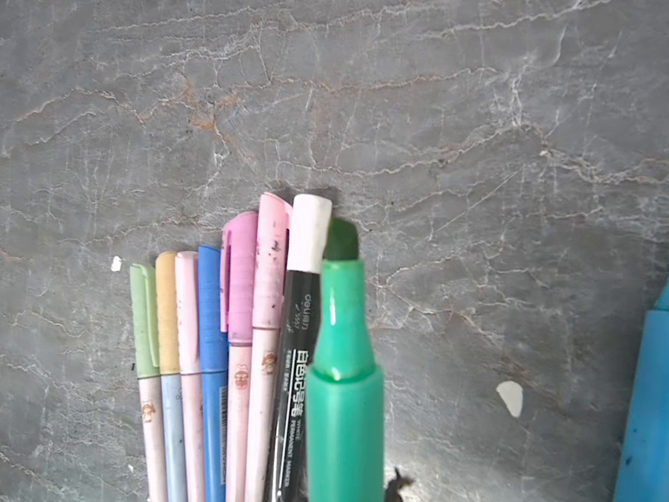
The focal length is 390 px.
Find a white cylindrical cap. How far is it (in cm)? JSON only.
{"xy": [310, 215], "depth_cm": 16.6}
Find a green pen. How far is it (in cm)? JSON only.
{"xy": [345, 389], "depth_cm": 6.9}
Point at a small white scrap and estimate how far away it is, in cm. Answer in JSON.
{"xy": [508, 389], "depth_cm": 14.6}
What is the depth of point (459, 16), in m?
0.160
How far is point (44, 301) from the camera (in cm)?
25.1
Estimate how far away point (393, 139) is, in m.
0.168
